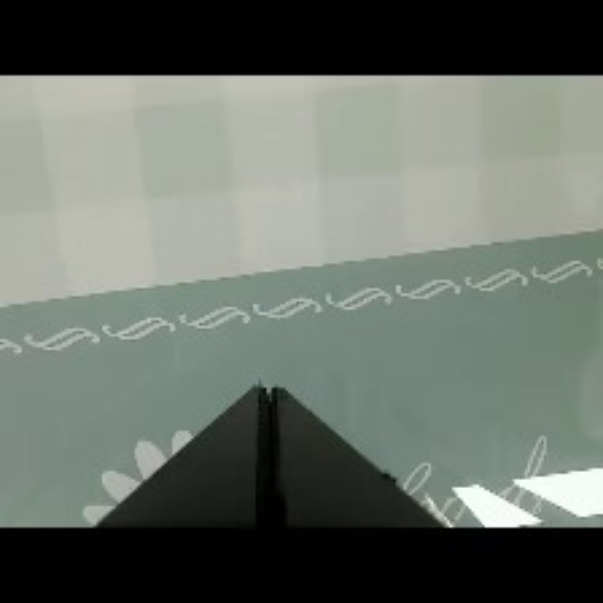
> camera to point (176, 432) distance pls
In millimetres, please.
313 millimetres
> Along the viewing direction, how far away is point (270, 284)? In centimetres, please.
30.3 centimetres
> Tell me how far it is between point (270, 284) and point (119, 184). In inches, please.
3.2 inches
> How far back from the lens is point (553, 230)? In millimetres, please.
318 millimetres
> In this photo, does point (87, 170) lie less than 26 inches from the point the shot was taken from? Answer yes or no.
yes
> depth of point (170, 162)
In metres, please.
0.284 metres
